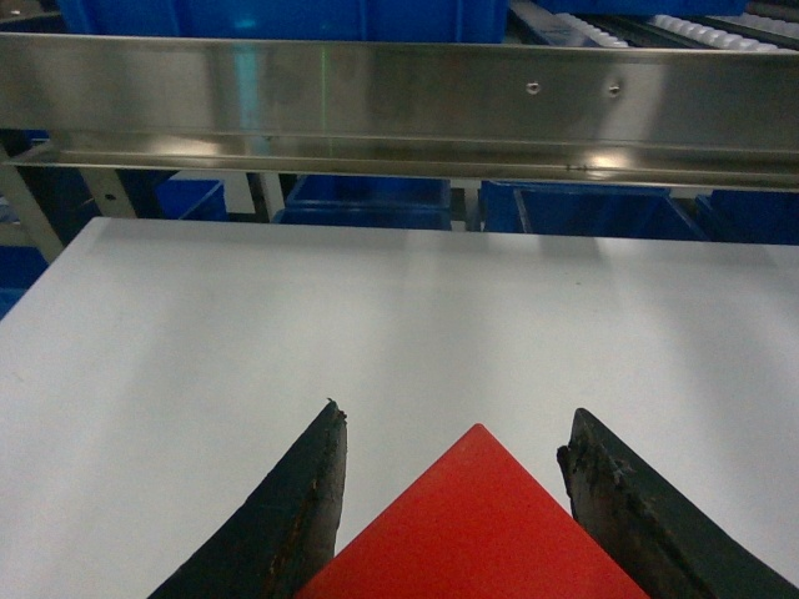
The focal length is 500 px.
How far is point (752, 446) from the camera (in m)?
0.342
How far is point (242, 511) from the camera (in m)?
0.068
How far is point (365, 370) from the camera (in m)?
0.383
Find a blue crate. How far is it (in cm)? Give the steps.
Position in the image: (476, 21)
Edges: (66, 21), (504, 21)
Apparent span = 504 - 66 = 438 px
Physical span: about 32.6 cm
Distance = focal length * physical span / apparent span = 500 * 32.6 / 438 = 37.2 cm
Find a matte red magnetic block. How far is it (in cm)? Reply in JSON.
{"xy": [476, 529], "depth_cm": 6.5}
